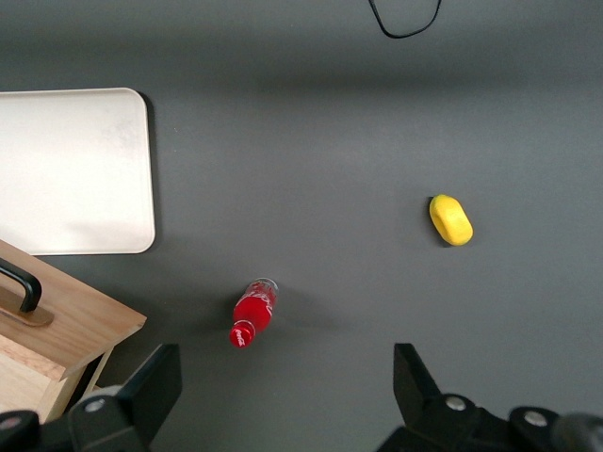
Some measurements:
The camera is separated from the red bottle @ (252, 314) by 0.477 metres.
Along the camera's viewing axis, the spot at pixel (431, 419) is 0.090 metres out.
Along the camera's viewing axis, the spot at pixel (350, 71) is 0.577 metres out.
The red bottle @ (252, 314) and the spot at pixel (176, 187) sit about 0.262 metres from each other.
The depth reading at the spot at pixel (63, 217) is 0.610 metres.
